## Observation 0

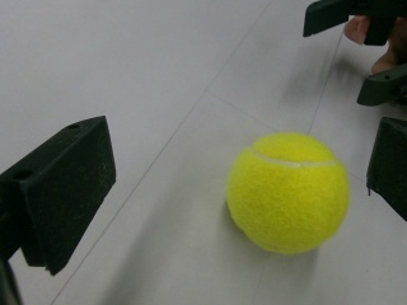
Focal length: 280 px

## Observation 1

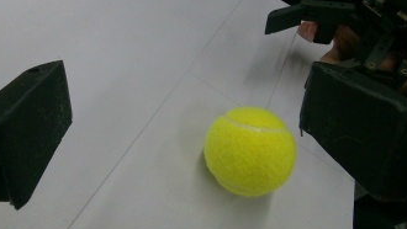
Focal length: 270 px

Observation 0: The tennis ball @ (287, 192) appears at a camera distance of 5.0 inches.
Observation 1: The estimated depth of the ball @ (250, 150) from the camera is 7.0 inches.
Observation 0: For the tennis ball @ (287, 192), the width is 2.5 inches.
